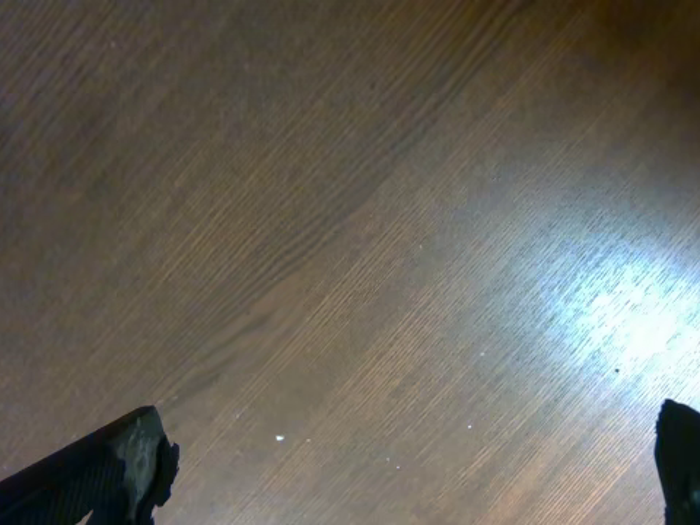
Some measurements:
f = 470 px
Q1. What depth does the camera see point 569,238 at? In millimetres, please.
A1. 313 millimetres or so.

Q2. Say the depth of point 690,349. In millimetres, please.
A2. The camera is 330 millimetres from point 690,349.

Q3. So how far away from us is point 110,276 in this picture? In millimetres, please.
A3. It's about 309 millimetres away.

